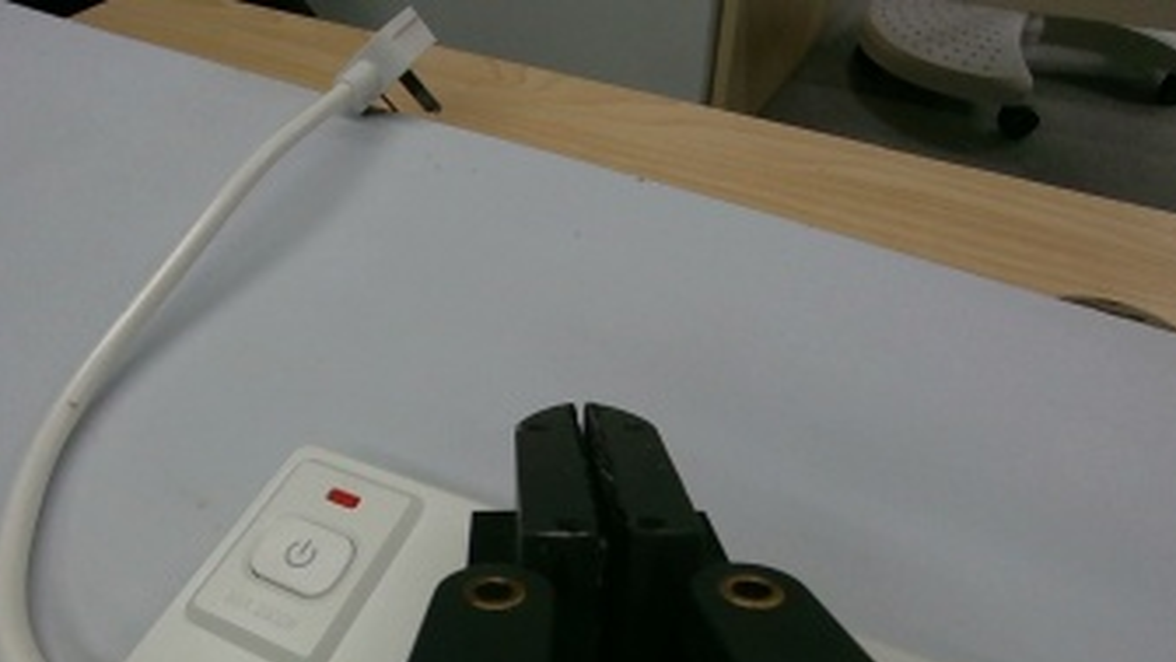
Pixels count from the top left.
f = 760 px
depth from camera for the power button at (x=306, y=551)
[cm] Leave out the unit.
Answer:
13.7
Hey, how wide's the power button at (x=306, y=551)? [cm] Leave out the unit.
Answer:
1.2
